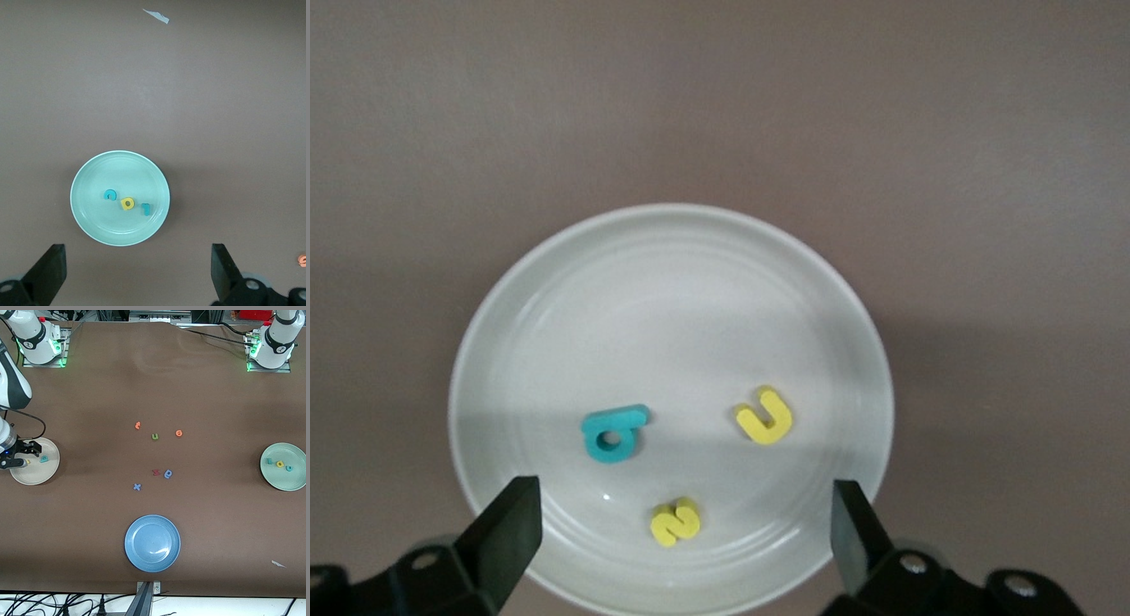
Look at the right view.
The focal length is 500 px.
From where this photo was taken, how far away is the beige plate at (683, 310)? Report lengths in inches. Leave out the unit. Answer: 9.2
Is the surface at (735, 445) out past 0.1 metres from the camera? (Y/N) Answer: Y
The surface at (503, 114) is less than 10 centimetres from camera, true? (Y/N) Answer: N
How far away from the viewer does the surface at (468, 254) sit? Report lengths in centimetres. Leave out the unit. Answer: 22.9
